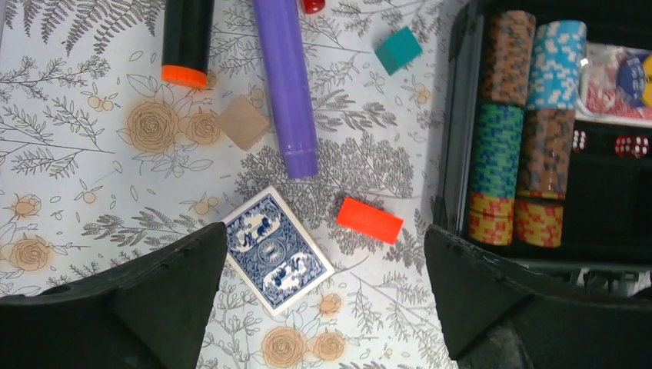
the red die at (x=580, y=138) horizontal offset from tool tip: right: 226 millimeters
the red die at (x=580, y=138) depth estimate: 289 millimeters
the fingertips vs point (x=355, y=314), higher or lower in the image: higher
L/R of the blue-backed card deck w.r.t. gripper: left
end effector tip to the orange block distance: 136 millimeters
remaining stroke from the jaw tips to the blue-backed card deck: 45 millimeters
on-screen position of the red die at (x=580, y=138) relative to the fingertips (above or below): above
